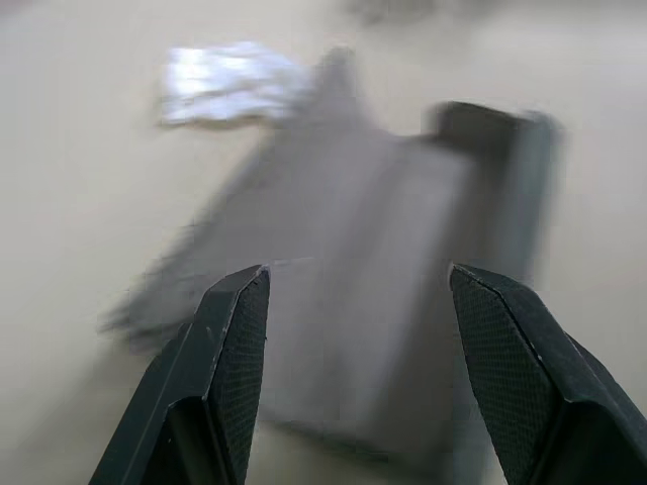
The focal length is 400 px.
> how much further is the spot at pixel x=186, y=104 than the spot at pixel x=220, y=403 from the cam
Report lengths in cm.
17.4 cm
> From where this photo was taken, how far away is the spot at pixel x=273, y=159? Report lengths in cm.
20.6 cm
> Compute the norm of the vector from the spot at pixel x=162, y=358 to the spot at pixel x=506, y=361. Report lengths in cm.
6.0 cm
